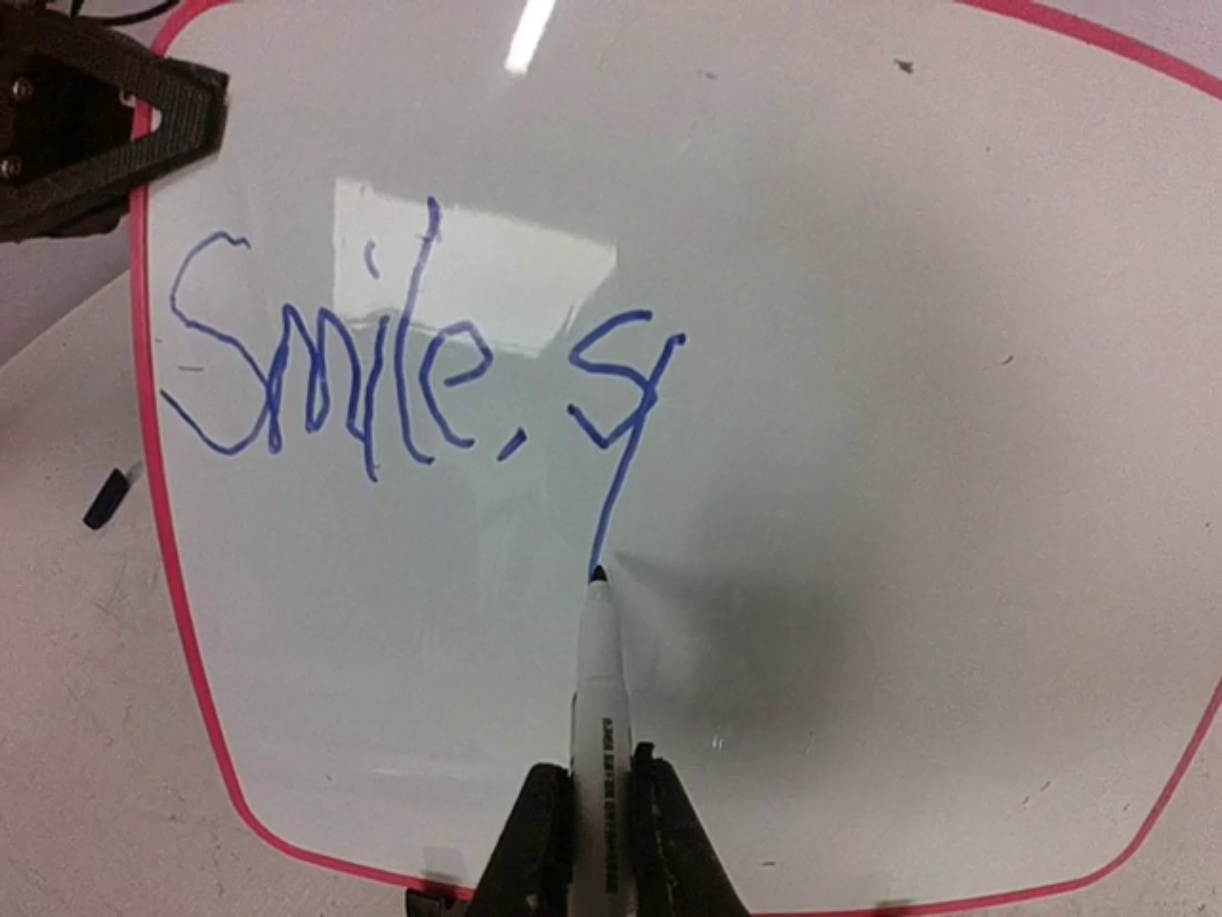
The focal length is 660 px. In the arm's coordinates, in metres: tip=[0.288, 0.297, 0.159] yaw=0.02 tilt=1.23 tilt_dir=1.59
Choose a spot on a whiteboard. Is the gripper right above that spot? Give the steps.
Whiteboard: pixel (799, 314)
Where the gripper would land: (611, 790)
Offset right in the image ≈ 0.040 m
Offset up in the image ≈ 0.082 m
Image right, in the arm's axes = (cos(yaw), sin(yaw)) = (cos(0.02), sin(0.02)) = (1.000, 0.020)
Image up, in the arm's axes = (-sin(yaw), cos(yaw)) = (-0.020, 1.000)
Move = offset right × image right + offset up × image up = 0.040 × (1.000, 0.020) + 0.082 × (-0.020, 1.000) = (0.038, 0.083) m
New position = tip + move = (0.288, 0.297) + (0.038, 0.083) = (0.326, 0.380) m
Distance to move = √(0.038² + 0.083²) = 0.091 m
Lined up (within 0.02 m)? 0.091 ≥ 0.02, so no
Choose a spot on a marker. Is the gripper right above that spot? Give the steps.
Marker: pixel (600, 893)
Where the gripper would land: (611, 790)
Offset right in the image ≈ -0.002 m
Offset up in the image ≈ -0.019 m
Image right, in the arm's axes = (cos(yaw), sin(yaw)) = (cos(0.02), sin(0.02)) = (1.000, 0.020)
Image up, in the arm's axes = (-sin(yaw), cos(yaw)) = (-0.020, 1.000)
Move = offset right × image right + offset up × image up = -0.002 × (1.000, 0.020) + (-0.019) × (-0.020, 1.000) = (-0.002, -0.019) m
New position = tip + move = (0.288, 0.297) + (-0.002, -0.019) = (0.286, 0.278) m
Distance to move = √((-0.002)² + (-0.019)²) = 0.019 m
Lined up (within 0.02 m)? 0.019 < 0.02, so yes
